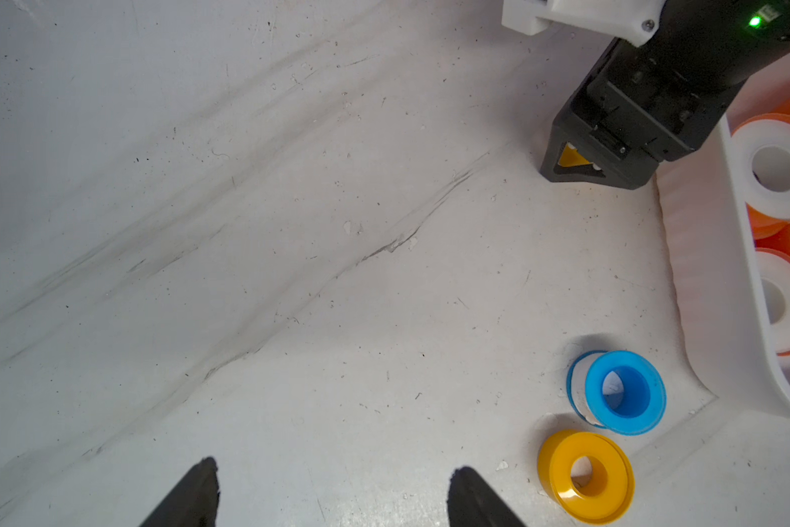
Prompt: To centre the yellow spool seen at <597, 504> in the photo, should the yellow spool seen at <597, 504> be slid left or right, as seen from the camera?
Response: left

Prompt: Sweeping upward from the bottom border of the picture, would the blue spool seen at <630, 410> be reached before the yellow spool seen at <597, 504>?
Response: no

